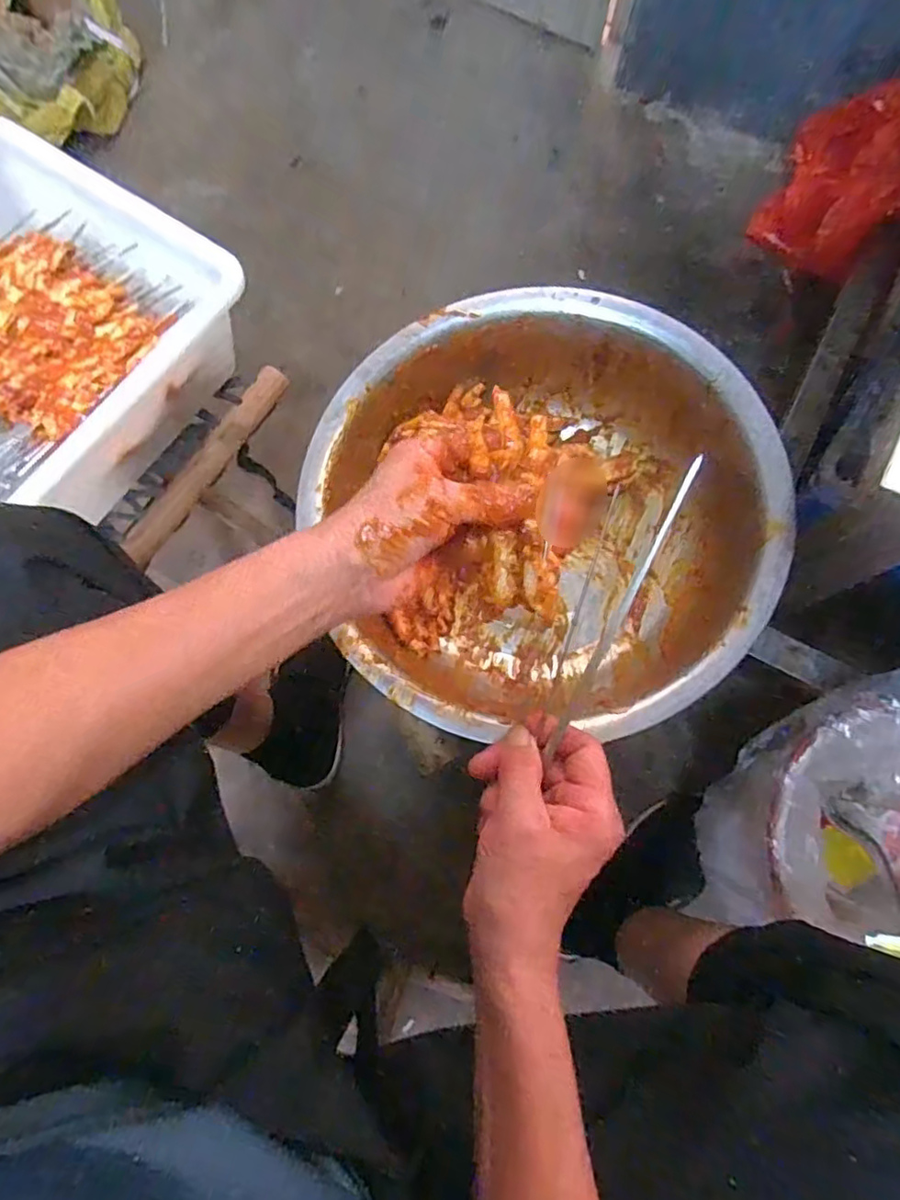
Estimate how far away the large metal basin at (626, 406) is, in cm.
50.0
